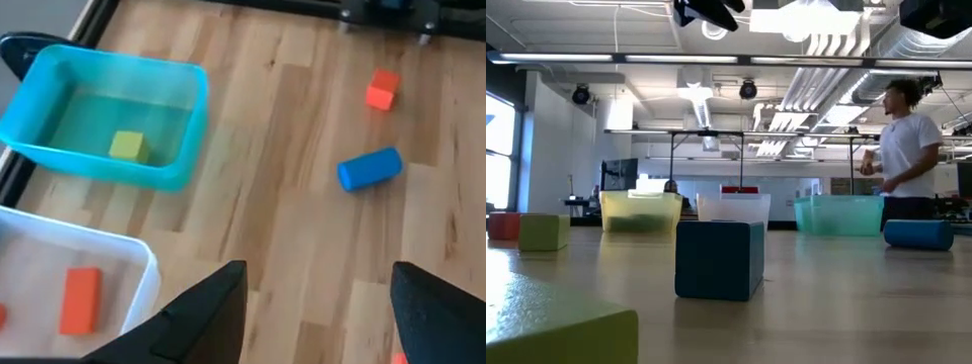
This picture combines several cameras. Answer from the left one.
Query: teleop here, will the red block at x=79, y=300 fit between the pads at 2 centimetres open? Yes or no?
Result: No.
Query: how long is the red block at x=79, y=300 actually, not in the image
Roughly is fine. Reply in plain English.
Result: A ruler laid along the red block at x=79, y=300 would read about 6 centimetres.
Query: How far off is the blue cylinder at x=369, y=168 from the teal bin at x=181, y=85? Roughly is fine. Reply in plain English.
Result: The distance separating the teal bin at x=181, y=85 and the blue cylinder at x=369, y=168 is roughly 22 centimetres.
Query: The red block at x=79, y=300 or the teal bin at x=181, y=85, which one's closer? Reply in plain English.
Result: Of the teal bin at x=181, y=85 and the red block at x=79, y=300, the one in front from the camera's view is the red block.
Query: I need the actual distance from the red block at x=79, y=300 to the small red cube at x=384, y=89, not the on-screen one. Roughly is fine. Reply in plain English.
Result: The segment joining the red block at x=79, y=300 and the small red cube at x=384, y=89 has a length of 38 centimetres.
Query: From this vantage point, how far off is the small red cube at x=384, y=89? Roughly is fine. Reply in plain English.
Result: From where the picture was taken, the small red cube at x=384, y=89 is about 45 centimetres away.
